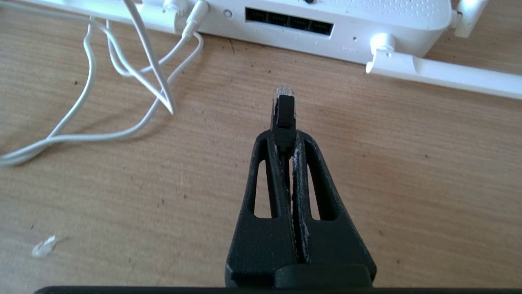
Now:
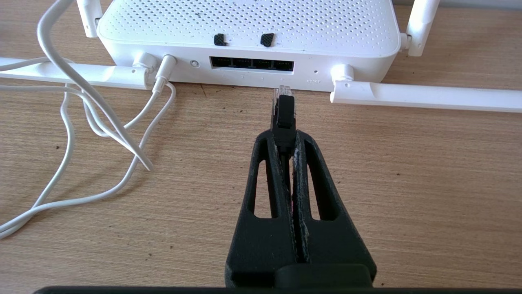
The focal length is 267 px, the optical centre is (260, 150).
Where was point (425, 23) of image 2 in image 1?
[480, 1]
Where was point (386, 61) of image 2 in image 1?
[432, 36]
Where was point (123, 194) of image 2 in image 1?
[140, 139]
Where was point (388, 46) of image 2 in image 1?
[437, 19]
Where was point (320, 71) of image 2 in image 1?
[359, 39]
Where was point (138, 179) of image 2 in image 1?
[157, 125]
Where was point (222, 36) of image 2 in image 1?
out of view
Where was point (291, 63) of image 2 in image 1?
[330, 26]
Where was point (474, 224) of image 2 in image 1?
[500, 216]
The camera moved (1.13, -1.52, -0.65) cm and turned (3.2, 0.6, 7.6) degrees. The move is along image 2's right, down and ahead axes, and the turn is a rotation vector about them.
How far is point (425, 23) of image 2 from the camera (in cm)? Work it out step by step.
In image 1: (480, 1)
Lens distortion: small
With the camera's turn undone = (480, 1) rotated by (-3.2, -0.6, -7.6) degrees = (449, -5)
Disparity in y = -5 - 23 = -28 px
Pixels from centre = -5 - 150 = -155 px
Depth = (focal length · move down - pixels from centre · move ahead) / disparity = (267 · (-1.52) - (-155) · (-0.65)) / (-28) = (-405.84 - 100.75) / (-28) = -506.59 / (-28) = 18.1 cm
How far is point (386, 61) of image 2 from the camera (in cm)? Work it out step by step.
In image 1: (432, 36)
Lens distortion: small
With the camera's turn undone = (432, 36) rotated by (-3.2, -0.6, -7.6) degrees = (409, 33)
Disparity in y = 33 - 61 = -28 px
Pixels from centre = 33 - 150 = -117 px
Depth = (focal length · move down - pixels from centre · move ahead) / disparity = (267 · (-1.52) - (-117) · (-0.65)) / (-28) = (-405.84 - 76.05) / (-28) = -481.89 / (-28) = 17.2 cm
